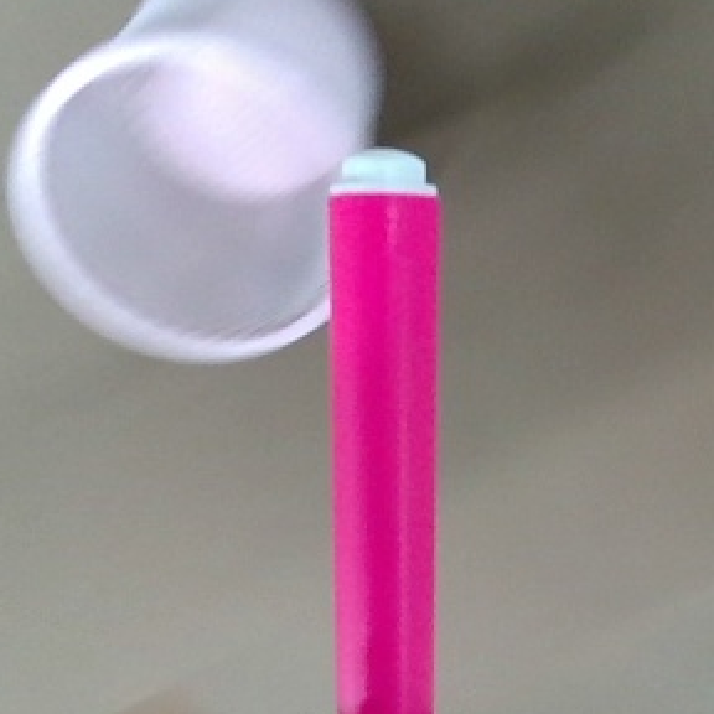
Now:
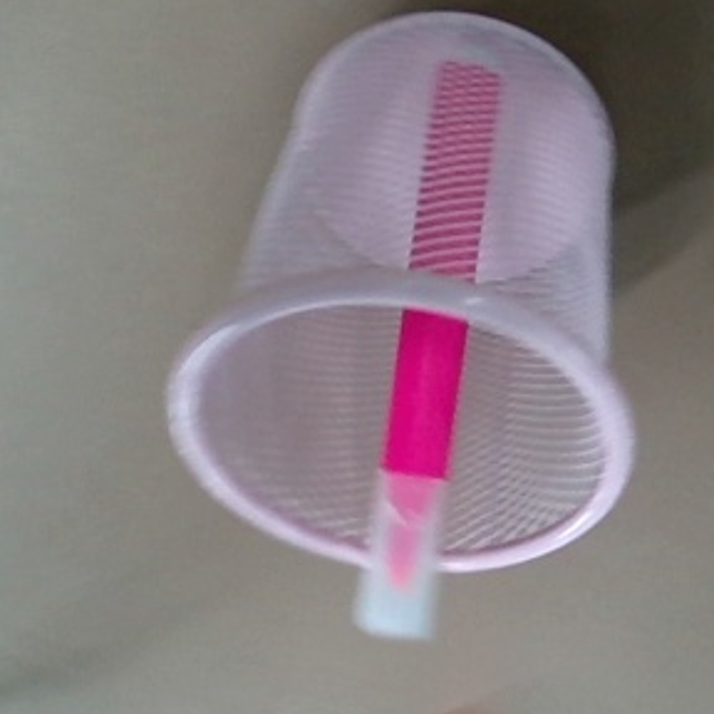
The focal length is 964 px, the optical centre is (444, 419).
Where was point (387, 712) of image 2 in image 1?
[82, 696]
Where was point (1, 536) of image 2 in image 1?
out of view
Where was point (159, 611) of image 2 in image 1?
out of view
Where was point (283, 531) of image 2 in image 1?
[70, 274]
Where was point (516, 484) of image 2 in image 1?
[261, 297]
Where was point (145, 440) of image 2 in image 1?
out of view
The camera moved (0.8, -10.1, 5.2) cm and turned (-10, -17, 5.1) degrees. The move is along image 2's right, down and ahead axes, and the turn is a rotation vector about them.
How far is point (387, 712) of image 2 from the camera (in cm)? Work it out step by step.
Same point in image 1: (82, 696)
Lens distortion: small
Without the rotation = (82, 696) rotated by (10, 17, -5.1) degrees = (407, 525)
Disparity in y = 525 - 712 = -187 px
Pixels from centre = 525 - 419 = 106 px
Depth = (focal length * move down - pixels from centre * move ahead) / disparity = (964 * (-10.1) - 106 * 5.2) / (-187) = (-9736.4 - 551.2) / (-187) = -10287.6 / (-187) = 55.0 cm
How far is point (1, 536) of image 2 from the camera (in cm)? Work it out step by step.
Same point in image 1: out of view, so can't triangulate
Depth by eye ≈ 43.2 cm
